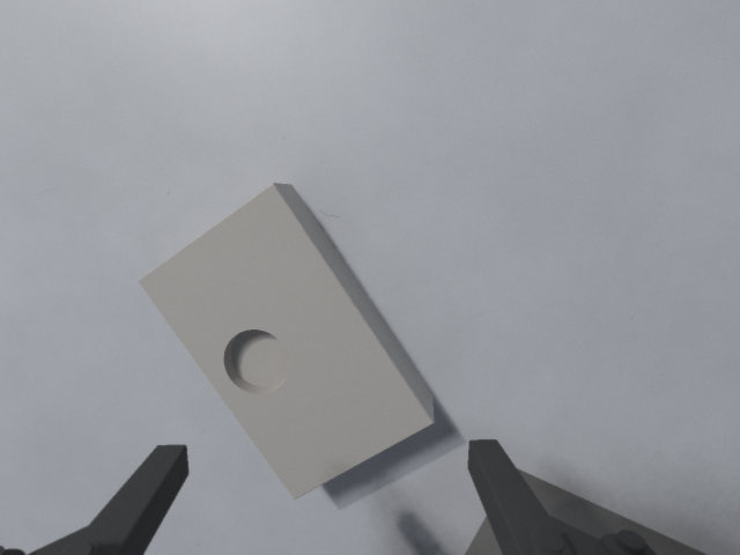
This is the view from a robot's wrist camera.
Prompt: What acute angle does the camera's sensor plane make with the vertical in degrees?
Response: 78°

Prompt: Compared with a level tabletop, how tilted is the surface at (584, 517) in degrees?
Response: 90°

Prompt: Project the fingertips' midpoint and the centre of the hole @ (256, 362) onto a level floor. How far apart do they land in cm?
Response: 4.3 centimetres

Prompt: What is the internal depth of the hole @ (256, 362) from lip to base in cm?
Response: 0.7 centimetres

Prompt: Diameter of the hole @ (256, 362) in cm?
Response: 2.8 centimetres

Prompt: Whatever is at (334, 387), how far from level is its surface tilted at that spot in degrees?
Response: 0°

